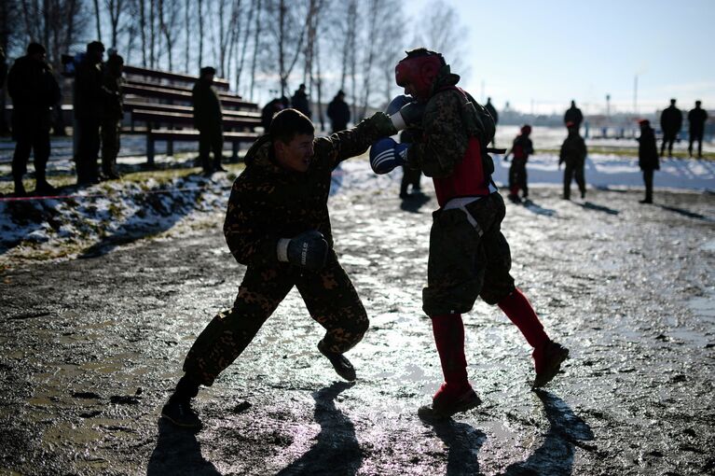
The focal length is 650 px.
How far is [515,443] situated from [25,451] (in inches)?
85.1

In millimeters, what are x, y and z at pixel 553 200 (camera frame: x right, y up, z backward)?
(4385, 846, -14531)

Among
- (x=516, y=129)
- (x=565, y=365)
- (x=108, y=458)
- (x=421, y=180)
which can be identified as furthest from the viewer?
(x=516, y=129)

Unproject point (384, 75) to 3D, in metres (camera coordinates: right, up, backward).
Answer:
(1.97, 11.85, -47.25)

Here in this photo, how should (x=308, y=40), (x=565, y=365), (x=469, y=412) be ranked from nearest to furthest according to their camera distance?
(x=469, y=412), (x=565, y=365), (x=308, y=40)

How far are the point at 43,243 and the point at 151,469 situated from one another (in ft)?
17.7

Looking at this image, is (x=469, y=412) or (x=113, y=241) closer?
(x=469, y=412)

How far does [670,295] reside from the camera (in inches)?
239

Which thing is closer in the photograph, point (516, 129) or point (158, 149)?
point (158, 149)

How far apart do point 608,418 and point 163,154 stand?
607 inches

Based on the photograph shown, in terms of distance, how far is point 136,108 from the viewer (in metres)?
14.4

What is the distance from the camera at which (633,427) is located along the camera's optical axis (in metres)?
3.17

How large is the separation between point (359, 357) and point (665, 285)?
12.6 feet

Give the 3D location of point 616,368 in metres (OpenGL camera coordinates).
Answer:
(1.61, -0.81, -4.02)

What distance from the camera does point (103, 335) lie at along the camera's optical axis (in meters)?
4.41

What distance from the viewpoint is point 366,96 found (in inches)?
1866

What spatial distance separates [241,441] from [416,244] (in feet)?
19.3

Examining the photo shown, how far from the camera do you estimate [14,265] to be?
6.46m

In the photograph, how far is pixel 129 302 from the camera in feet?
17.4

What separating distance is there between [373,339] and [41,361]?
6.91 ft

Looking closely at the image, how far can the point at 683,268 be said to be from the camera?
733 centimetres

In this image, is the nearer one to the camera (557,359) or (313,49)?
(557,359)

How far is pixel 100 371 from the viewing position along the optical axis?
375 cm
